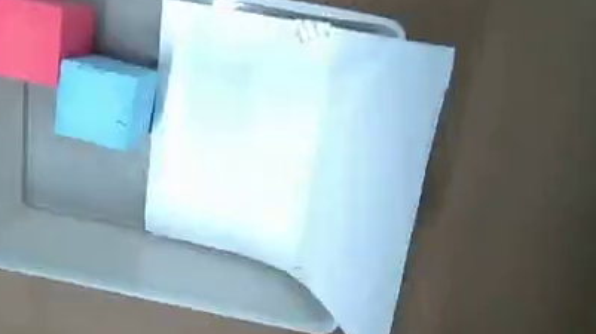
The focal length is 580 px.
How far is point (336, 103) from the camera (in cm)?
48.5
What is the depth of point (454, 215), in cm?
51.0
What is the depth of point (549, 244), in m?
0.510
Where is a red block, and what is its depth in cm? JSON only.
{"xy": [30, 30], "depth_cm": 43.3}
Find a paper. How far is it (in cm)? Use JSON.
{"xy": [292, 140], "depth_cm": 50.0}
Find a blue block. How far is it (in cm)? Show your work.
Position in the image: (106, 95)
Edge pixels: (58, 94), (152, 109)
Span in the image = sqrt((152 - 58)**2 + (109 - 94)**2) = 95 px
Actual span ~ 7.4 cm
Distance from the camera = focal length * actual span / span in the image = 580 * 7.4 / 95 = 45.2 cm
